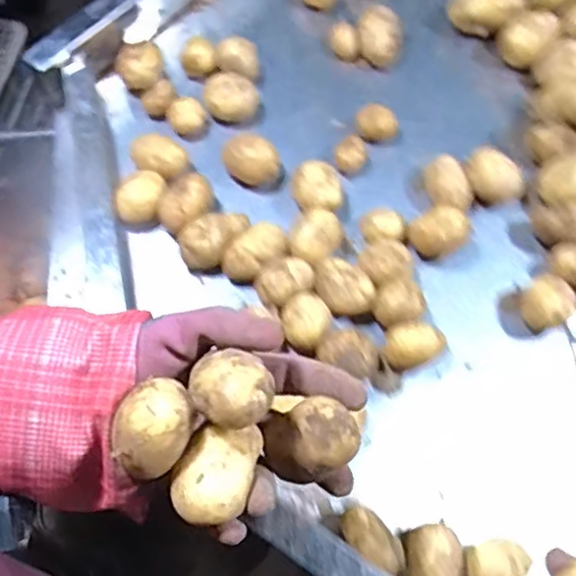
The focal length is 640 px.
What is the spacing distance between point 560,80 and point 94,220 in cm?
42.2

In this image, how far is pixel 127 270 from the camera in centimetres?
52.3

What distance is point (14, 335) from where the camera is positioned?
0.327 meters

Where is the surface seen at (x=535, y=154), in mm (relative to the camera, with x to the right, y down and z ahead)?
(211, -113, 570)

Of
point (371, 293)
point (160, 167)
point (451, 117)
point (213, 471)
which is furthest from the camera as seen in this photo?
point (451, 117)

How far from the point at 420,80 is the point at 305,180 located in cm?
18.0

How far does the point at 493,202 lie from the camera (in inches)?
22.10

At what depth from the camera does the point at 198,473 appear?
303 millimetres

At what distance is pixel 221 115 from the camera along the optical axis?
0.589 meters

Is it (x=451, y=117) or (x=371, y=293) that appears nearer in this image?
(x=371, y=293)

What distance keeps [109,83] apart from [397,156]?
28.1 cm

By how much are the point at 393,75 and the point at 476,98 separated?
0.081m

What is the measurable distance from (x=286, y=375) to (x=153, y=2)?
1.568 feet

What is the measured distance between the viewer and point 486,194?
54.9cm

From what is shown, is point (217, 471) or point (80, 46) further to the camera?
point (80, 46)

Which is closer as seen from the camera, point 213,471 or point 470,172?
point 213,471

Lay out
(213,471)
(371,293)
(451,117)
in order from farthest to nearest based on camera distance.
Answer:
1. (451,117)
2. (371,293)
3. (213,471)

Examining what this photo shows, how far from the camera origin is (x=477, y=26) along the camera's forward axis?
631 millimetres

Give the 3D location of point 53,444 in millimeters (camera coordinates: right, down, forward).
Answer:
(-120, 80, 313)

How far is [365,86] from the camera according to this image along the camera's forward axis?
0.631 meters

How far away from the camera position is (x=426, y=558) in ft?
1.335

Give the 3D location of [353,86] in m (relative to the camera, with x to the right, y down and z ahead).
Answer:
(0.062, -0.193, 0.630)

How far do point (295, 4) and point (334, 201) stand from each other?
0.838ft
